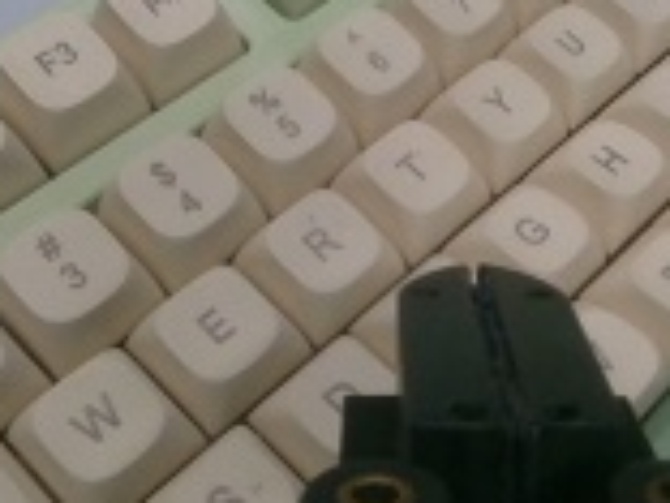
Question: Which is closest to the camera between the spot at pixel (629, 475) and the spot at pixel (191, 453)? Tell me briefly.
Answer: Should be the spot at pixel (629, 475).

Question: Which is closest to the camera between the spot at pixel (62, 15) and the spot at pixel (637, 397)? Tell me briefly.
Answer: Should be the spot at pixel (637, 397).

Question: What's the camera's distance to the spot at pixel (19, 122) in mm? Tell me briefly.
Answer: The spot at pixel (19, 122) sits about 141mm away.

Question: How far does the camera sit from the spot at pixel (268, 182) in mm? Tell me briefly.
Answer: That's 140mm.

Question: Estimate the camera's range to the spot at pixel (53, 238). In mm, please. Tell me briefly.
Answer: 129mm or so.

Question: Compute the norm of the vector from the spot at pixel (268, 182) to the spot at pixel (62, 15). In mm, please. Tell me briefly.
Answer: Roughly 42mm in a straight line.

Question: How far is the spot at pixel (19, 122) located from the spot at pixel (637, 397) in mm? Tell me briefly.
Answer: approx 98mm

